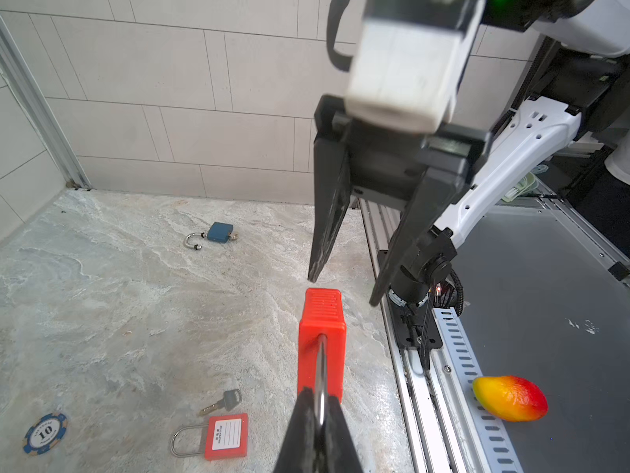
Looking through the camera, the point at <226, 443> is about 11 inches away.
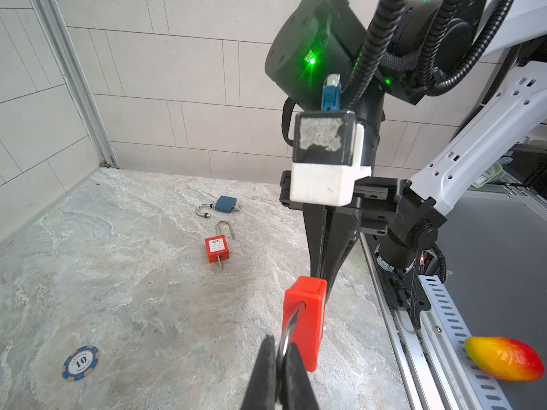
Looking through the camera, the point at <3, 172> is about 18 inches away.
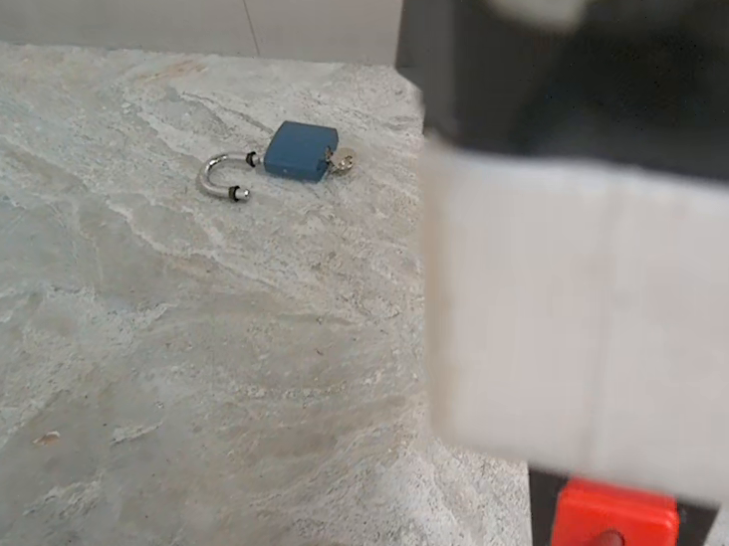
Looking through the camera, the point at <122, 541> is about 14 inches away.
